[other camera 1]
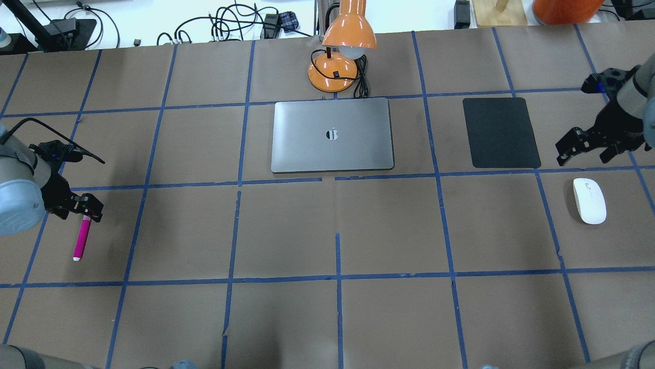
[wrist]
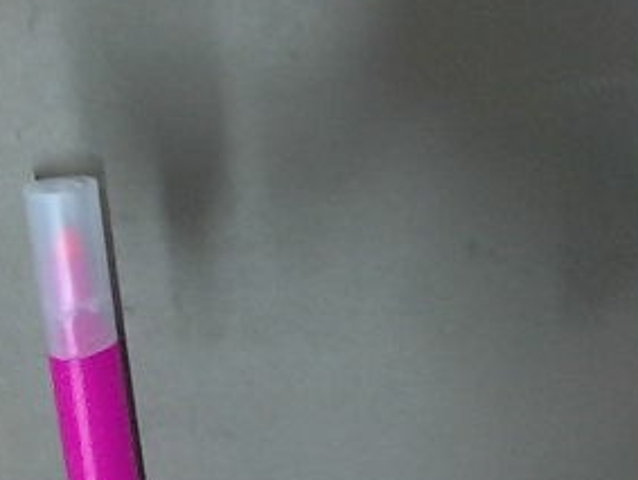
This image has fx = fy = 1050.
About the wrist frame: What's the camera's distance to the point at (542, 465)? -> 21.4 centimeters
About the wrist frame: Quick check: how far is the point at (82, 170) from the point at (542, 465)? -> 10.7 centimeters
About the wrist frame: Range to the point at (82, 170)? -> 19.6 centimeters
